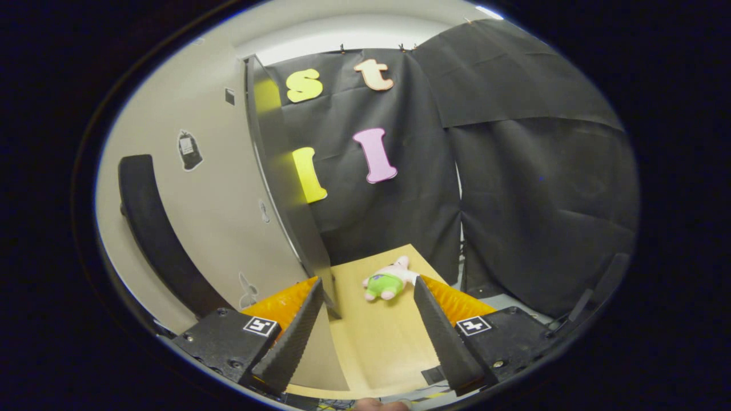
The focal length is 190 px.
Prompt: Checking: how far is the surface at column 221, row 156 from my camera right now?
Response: 19.7 centimetres

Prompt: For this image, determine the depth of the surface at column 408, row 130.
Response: 97.7 centimetres

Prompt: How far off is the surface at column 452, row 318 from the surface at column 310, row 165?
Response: 100.1 centimetres

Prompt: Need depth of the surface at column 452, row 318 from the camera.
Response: 7.9 centimetres

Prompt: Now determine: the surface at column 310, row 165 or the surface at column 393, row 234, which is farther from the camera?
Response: The surface at column 393, row 234

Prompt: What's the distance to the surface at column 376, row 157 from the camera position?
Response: 97.5 centimetres

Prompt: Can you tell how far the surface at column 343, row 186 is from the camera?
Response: 99.5 centimetres

